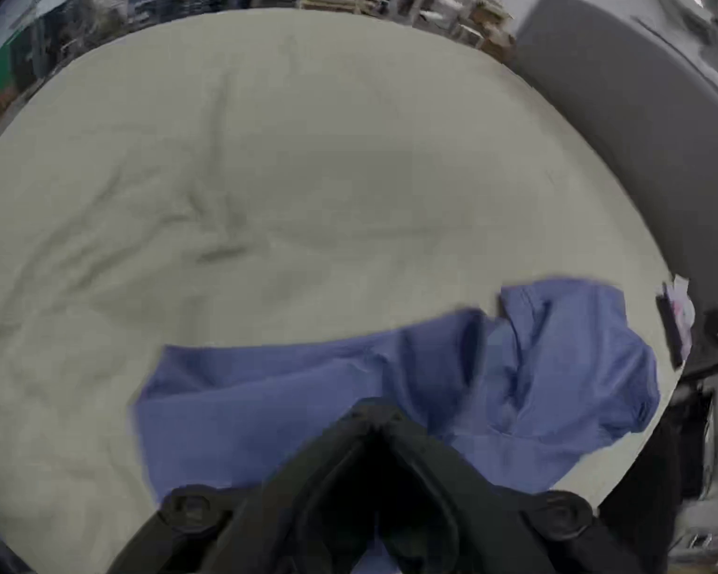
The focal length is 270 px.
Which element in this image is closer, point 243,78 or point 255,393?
point 255,393

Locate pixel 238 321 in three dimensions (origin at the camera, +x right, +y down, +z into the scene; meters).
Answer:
(-0.078, 0.022, 0.162)

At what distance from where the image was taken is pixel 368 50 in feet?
1.40

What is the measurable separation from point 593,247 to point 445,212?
280mm

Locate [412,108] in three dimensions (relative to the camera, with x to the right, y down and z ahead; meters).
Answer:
(0.074, -0.261, 0.330)

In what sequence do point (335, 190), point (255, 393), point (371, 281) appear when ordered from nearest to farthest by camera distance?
point (255, 393), point (371, 281), point (335, 190)

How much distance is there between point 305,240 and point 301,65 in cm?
35.7

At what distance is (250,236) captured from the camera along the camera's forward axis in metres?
0.19

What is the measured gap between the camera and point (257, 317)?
16.6 cm

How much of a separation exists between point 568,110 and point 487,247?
3.061 feet

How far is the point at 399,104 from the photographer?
327mm

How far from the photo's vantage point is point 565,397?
17.8 cm

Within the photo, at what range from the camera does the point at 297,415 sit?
0.14 meters

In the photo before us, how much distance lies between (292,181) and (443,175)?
0.16 meters

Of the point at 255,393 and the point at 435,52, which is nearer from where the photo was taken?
the point at 255,393

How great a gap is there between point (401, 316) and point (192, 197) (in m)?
0.20

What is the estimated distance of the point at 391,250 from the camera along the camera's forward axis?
211 mm

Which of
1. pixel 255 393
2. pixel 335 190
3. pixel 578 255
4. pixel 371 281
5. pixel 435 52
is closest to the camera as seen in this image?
pixel 255 393

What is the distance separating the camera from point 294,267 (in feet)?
0.61

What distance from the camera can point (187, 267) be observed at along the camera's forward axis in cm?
16.9

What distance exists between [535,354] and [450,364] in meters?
0.09

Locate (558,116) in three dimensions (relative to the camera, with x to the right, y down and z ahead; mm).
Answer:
(665, -589, 614)

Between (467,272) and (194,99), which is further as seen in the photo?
(194,99)
